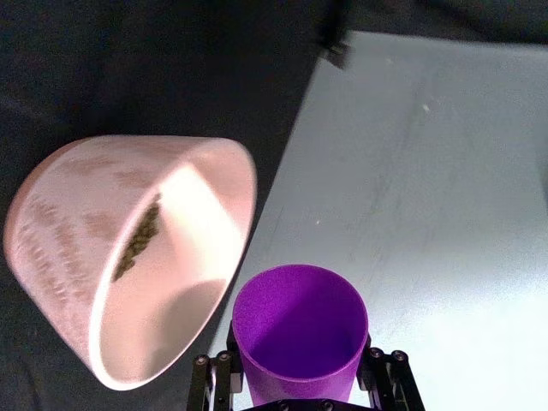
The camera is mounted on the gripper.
camera to the patterned pale bowl distance pls
A) 2.7 inches B) 5.3 inches C) 0.7 inches D) 1.4 inches
-> B
The patterned pale bowl — how wide is it in reality?
A) 1.0 inches B) 2.2 inches C) 0.5 inches D) 4.6 inches
-> D
Camera-to-purple cup range?
A) 10.9 inches B) 31.0 inches C) 18.4 inches D) 6.5 inches
-> D
